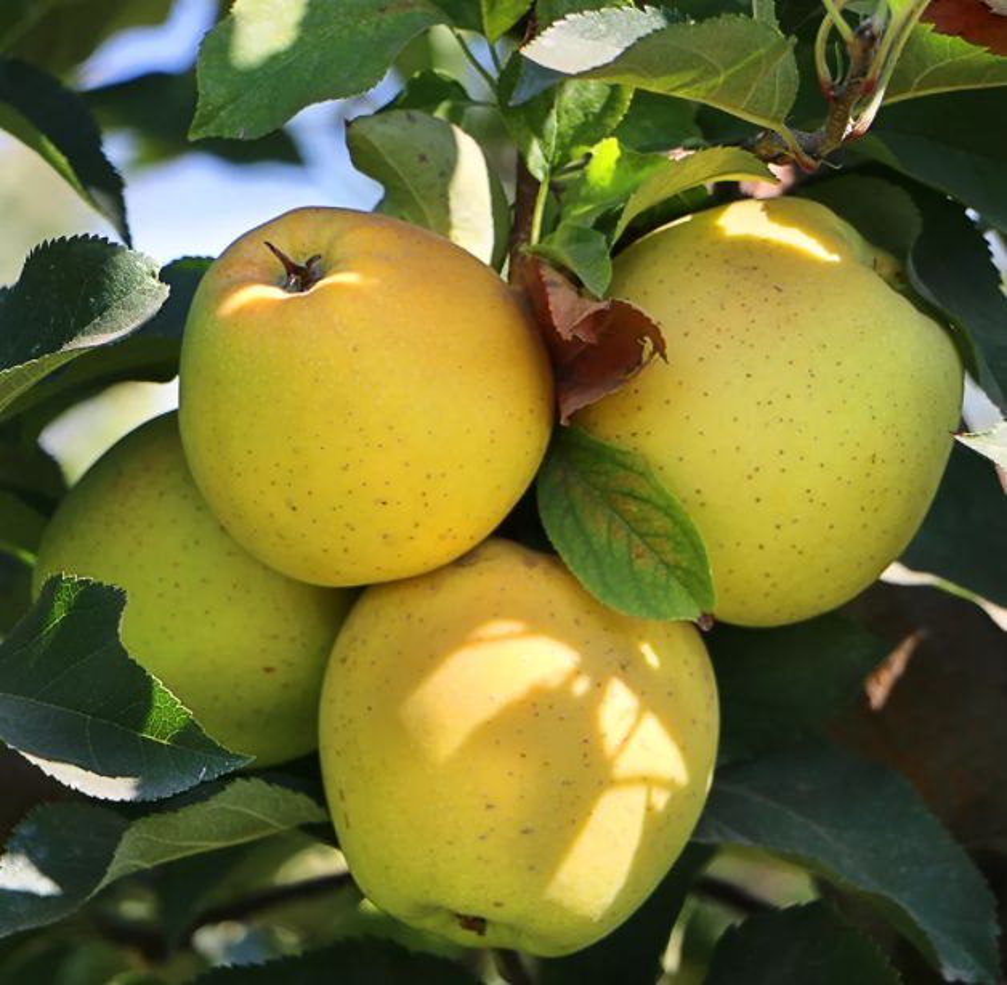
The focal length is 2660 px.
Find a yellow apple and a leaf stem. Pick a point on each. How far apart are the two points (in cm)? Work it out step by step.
Yellow apple: pixel (512, 751), depth: about 46.7 cm
Leaf stem: pixel (475, 60), depth: about 54.6 cm
Difference in the image plane: about 13.4 cm
Depth difference = 54.6 - 46.7 = 7.9 cm
Total distance = sqrt(difference in the image plane^2 + depth difference^2) = sqrt(13.4^2 + 7.9^2) = 15.6 cm
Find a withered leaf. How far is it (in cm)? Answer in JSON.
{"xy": [587, 337], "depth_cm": 48.0}
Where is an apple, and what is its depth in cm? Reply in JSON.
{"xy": [786, 403], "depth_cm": 48.1}
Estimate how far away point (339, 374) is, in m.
0.465
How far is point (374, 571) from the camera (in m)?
0.488
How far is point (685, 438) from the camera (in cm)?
48.3
